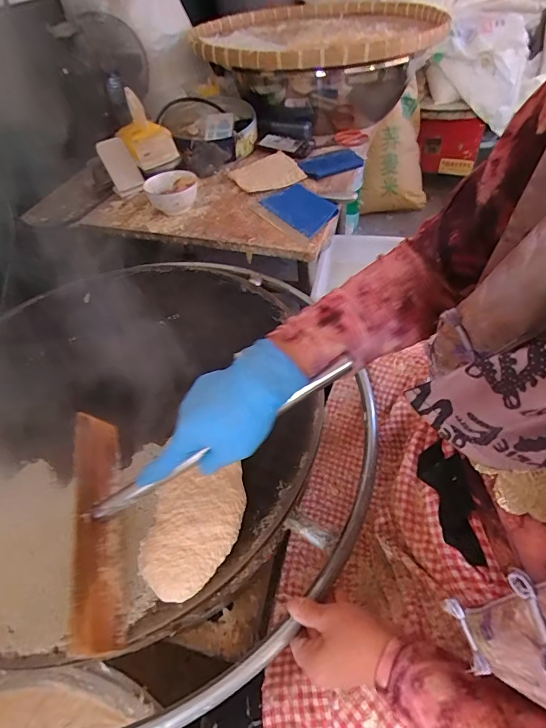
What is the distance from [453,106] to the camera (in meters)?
1.64

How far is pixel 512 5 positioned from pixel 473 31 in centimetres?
14.9

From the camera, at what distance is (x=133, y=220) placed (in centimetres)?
92.6

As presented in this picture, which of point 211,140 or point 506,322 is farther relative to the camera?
point 211,140

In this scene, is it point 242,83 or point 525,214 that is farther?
point 242,83

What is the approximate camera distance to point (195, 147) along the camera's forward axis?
3.188 feet

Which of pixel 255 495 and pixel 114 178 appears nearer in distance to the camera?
pixel 255 495

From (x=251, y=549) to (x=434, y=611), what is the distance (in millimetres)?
192

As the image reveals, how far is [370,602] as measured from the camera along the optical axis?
450mm

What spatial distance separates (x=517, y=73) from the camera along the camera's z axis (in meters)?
1.49

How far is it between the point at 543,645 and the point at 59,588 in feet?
1.32

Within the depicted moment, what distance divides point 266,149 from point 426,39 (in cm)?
42.9

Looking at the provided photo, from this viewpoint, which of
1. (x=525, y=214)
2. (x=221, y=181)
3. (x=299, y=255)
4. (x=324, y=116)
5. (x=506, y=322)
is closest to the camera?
(x=506, y=322)

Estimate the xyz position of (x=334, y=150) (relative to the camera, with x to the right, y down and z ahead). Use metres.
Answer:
(0.162, -0.560, 1.036)

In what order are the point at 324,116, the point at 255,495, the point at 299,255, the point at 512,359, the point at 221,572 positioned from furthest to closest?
the point at 324,116 → the point at 299,255 → the point at 255,495 → the point at 221,572 → the point at 512,359

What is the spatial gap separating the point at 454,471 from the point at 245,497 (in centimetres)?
20.6

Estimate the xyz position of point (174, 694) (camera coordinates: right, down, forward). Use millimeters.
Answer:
(-192, 640, 764)

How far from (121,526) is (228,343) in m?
0.30

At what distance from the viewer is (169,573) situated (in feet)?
1.20

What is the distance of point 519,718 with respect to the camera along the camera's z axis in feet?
0.84

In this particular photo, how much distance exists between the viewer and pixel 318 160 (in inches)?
39.20

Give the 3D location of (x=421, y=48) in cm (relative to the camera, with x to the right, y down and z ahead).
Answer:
(34.1, -72.5, 90.5)

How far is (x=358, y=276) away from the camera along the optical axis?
371 mm
